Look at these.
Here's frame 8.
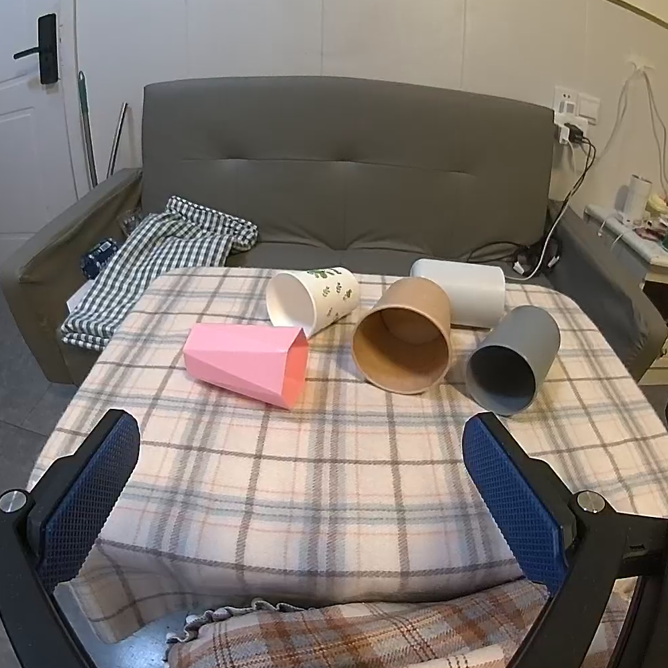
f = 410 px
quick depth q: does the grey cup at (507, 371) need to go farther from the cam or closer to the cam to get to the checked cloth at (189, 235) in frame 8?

Farther

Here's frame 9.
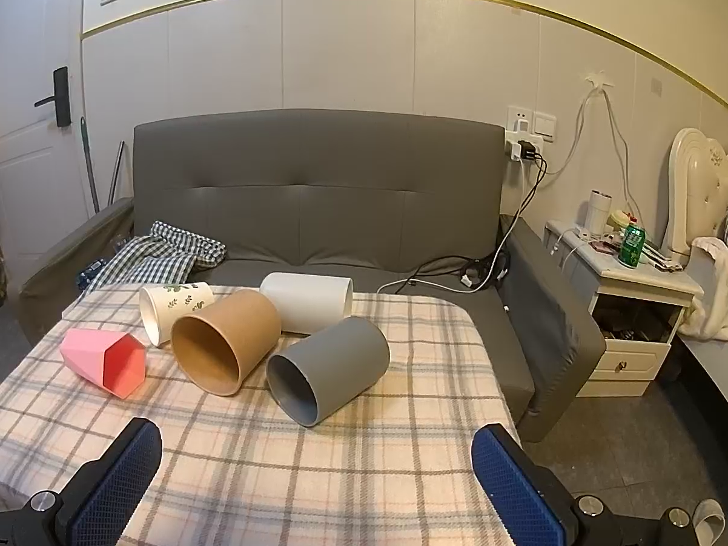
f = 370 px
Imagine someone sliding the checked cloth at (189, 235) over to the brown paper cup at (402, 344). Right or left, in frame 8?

Right

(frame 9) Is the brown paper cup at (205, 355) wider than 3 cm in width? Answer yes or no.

Yes

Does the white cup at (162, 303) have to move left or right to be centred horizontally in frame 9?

Right

